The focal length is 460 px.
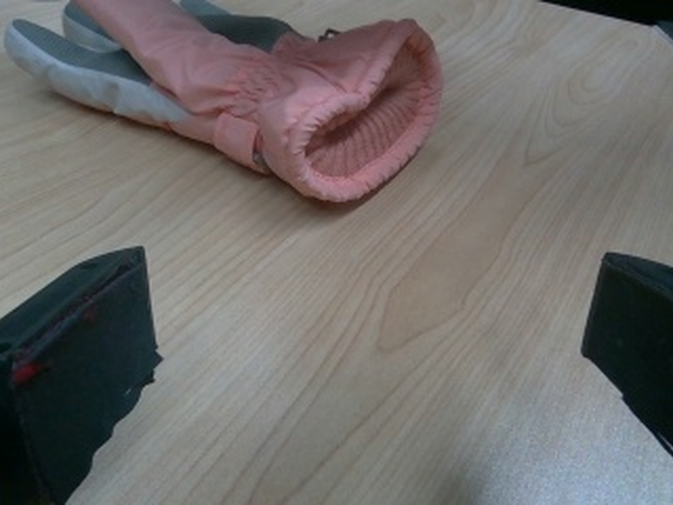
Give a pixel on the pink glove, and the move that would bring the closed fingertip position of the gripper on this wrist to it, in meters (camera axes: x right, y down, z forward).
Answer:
(343, 116), offset (-0.004, -0.059, 0.059)

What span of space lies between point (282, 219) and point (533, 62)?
0.220 m

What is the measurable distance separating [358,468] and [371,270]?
0.224 ft

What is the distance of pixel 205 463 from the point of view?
0.114 meters

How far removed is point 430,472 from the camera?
116 millimetres

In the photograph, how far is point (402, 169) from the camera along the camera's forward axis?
0.207 m

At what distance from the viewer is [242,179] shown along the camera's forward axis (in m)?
0.197

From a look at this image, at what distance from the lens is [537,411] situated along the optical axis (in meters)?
0.129

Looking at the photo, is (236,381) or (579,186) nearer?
(236,381)

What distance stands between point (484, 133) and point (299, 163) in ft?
0.373

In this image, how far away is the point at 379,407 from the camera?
0.127 meters

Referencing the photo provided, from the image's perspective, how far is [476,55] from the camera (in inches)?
11.82

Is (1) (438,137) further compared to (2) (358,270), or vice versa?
(1) (438,137)

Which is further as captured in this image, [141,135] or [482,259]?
[141,135]

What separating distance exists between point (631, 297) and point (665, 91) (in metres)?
0.263

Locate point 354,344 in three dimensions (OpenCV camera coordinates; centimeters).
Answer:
(0.5, 2.8, 14.2)

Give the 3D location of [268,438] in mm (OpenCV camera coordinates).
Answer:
(-18, 49, 120)

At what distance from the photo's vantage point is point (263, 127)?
0.559ft
